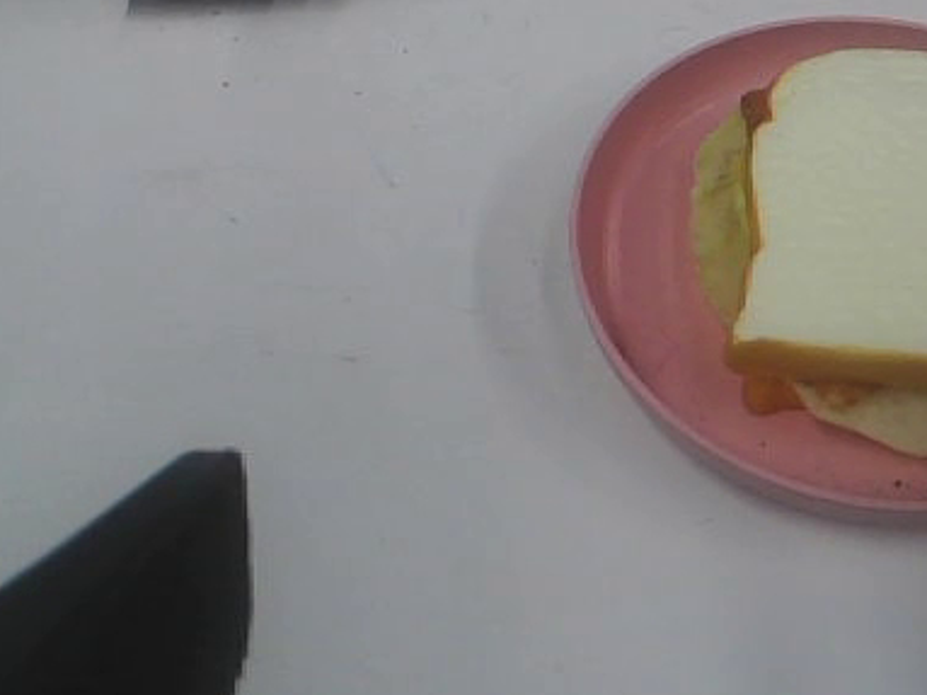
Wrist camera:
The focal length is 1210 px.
Measure the sideways offset of the sandwich at (911, 221) from the jaws. A rough figure will do. Answer in a sentence.
The lateral move that lines the hand up with the sandwich at (911, 221) is 0.10 m right.

The plate at (637, 279) left of the gripper? Write 1 for yes and 0 for no.
0

What distance is the plate at (637, 279) from the camera at? A rough figure will do. Answer in a sentence.
The z-distance from the camera to the plate at (637, 279) is 0.43 m.

How much distance separates the camera from the sandwich at (911, 221)? A rough figure will do. Answer in a sentence.
The estimated depth of the sandwich at (911, 221) from the camera is 0.38 m.

